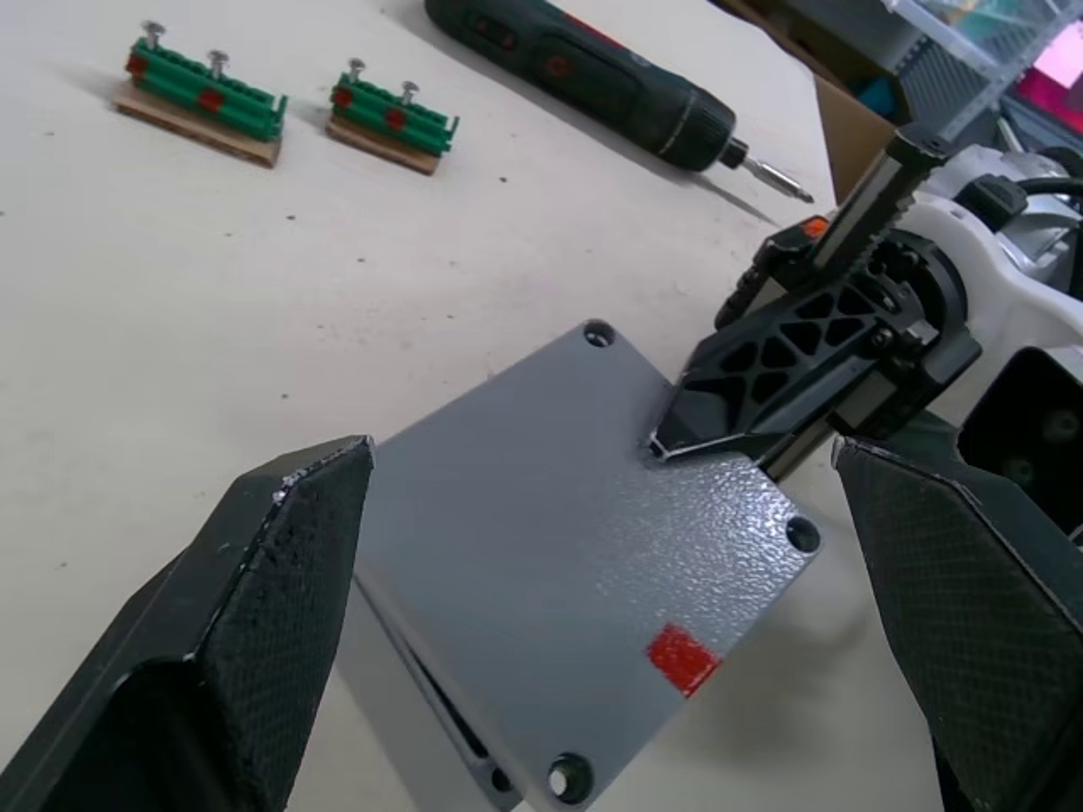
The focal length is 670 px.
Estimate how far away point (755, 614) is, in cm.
12.9
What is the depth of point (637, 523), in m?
0.14
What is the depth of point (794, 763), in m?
0.18
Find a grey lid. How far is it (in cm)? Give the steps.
Location: (559, 592)
Edges: (425, 419), (697, 687)
Span in pixels = √((697 − 425)² + (687 − 419)²) = 382 px
True span ≈ 7.3 cm
Depth = focal length × true span / span in pixels = 670 × 7.3 / 382 = 12.8 cm
